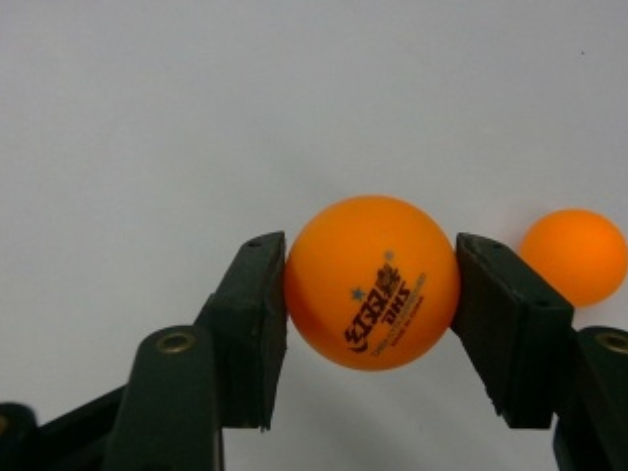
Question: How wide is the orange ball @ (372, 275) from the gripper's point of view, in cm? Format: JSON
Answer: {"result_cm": 3.4}

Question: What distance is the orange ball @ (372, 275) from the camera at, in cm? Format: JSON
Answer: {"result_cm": 7.4}

